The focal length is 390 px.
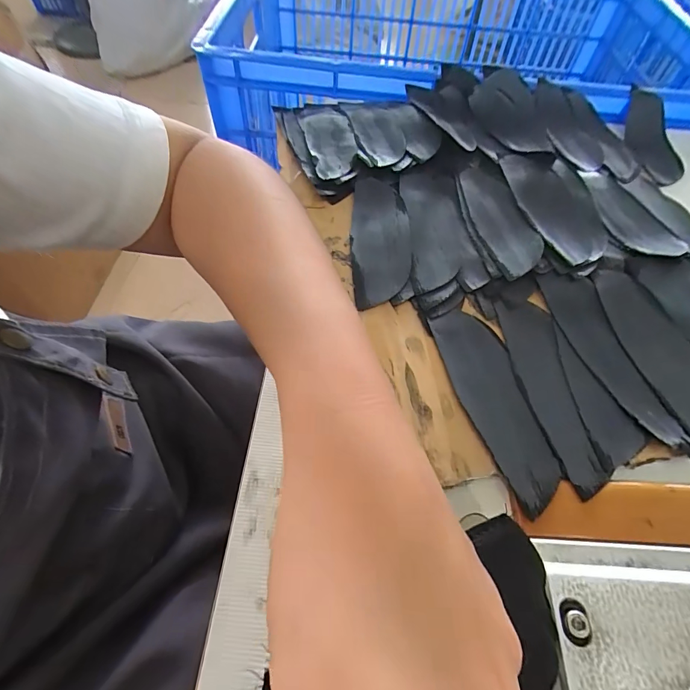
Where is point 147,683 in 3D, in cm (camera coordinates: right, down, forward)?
(-13.5, 23.2, 26.5)

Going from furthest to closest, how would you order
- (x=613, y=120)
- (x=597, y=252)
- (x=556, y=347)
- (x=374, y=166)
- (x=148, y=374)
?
(x=613, y=120) > (x=148, y=374) > (x=374, y=166) > (x=597, y=252) > (x=556, y=347)

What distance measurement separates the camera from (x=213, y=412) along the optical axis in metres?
0.421

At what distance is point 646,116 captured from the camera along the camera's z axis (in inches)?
17.08

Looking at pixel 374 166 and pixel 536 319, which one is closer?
pixel 536 319

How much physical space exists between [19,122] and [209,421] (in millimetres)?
311

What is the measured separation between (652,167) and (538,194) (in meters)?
0.160

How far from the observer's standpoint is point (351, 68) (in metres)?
0.427

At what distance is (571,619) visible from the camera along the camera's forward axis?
0.563 ft

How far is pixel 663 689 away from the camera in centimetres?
15.7

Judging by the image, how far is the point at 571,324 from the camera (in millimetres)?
268

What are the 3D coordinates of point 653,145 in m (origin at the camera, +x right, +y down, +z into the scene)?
(0.332, -0.215, 0.415)

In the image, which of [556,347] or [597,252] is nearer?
[556,347]

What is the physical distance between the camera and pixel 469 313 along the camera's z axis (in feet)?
0.910

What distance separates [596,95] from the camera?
43.9 cm

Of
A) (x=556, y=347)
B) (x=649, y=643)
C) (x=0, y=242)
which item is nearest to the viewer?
(x=649, y=643)

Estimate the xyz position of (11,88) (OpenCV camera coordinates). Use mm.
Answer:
(-138, -106, 159)

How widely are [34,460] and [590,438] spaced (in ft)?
0.997

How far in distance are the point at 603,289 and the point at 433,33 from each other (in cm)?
82.8

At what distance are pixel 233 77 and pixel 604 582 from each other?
55.3cm

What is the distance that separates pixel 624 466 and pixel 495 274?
14.8 cm

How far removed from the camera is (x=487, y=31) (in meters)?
0.765

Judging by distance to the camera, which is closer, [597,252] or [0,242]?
[0,242]
